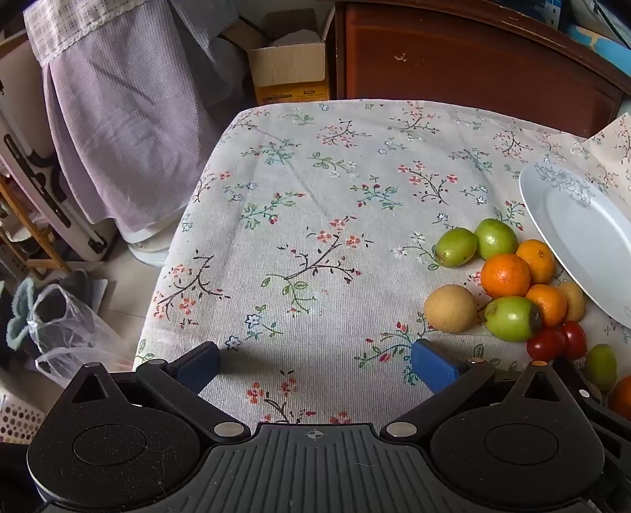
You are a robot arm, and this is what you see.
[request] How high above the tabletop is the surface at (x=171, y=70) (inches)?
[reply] 2.7
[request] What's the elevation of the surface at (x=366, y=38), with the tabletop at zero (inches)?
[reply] 3.7
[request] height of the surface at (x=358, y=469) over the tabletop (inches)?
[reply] 3.6
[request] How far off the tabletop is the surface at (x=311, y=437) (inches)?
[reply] 3.3
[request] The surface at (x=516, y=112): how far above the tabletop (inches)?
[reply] 1.1
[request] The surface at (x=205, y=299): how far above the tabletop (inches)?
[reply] 0.0
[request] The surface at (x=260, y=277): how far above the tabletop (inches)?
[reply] 0.0
